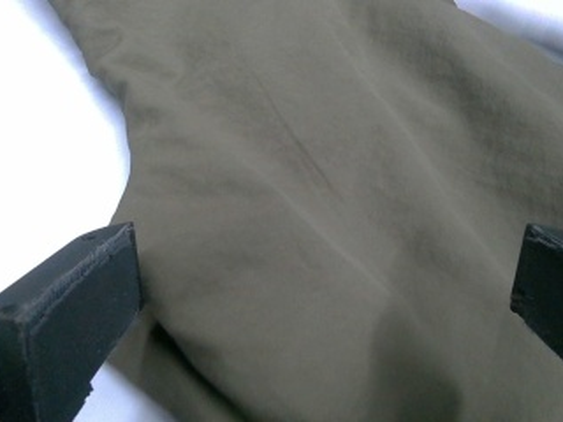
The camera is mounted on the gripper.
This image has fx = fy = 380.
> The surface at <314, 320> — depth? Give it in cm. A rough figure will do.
approximately 11 cm
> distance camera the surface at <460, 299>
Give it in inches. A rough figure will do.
approximately 5 in
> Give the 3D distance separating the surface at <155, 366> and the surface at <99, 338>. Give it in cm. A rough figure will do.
approximately 3 cm
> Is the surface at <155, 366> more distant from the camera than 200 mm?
no
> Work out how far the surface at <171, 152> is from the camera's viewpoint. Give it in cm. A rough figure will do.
approximately 14 cm
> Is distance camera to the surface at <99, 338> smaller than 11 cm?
yes
